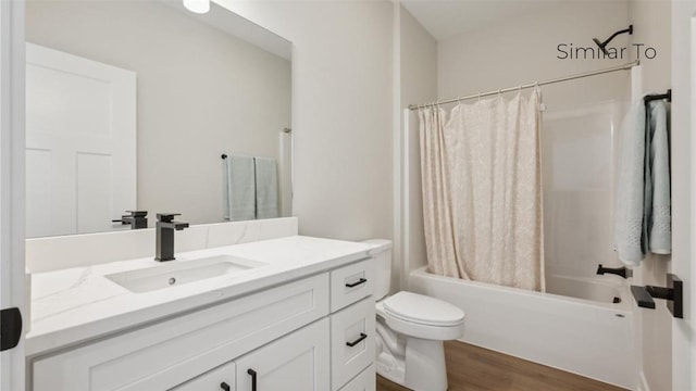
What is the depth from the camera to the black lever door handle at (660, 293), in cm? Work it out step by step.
Edges: (630, 290), (682, 290)
True size across the view ≈ 11.2 cm
Apparent size = 682 − 630 = 52 px
Focal length ≈ 320 px
Depth = focal length × true size ÷ apparent size = 320 × 11.2 ÷ 52 = 68.9 cm
